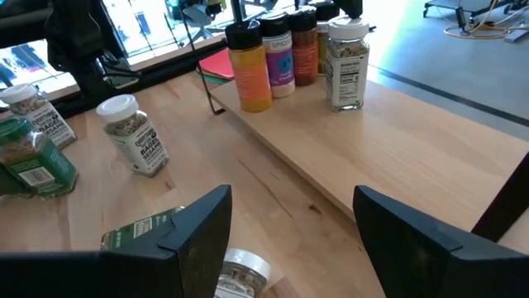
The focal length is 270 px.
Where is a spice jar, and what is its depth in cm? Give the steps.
Pixel: (348, 48)
Endpoints: (345, 108), (349, 17)
Apparent span = √((349 − 345)² + (108 − 17)²) = 91 px
Real span ≈ 11.0 cm
Depth = focal length × real span / apparent span = 270 × 11.0 / 91 = 32.6 cm
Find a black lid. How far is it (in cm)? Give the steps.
Pixel: (243, 34)
Endpoints: (227, 38), (259, 32)
Apparent span = √((259 − 227)² + (38 − 32)²) = 33 px
Real span ≈ 3.9 cm
Depth = focal length × real span / apparent span = 270 × 3.9 / 33 = 31.9 cm
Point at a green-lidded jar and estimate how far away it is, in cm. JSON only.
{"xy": [34, 161], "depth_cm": 32.7}
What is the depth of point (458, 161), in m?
0.266
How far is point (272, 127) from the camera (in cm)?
35.0
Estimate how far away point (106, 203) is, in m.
0.347
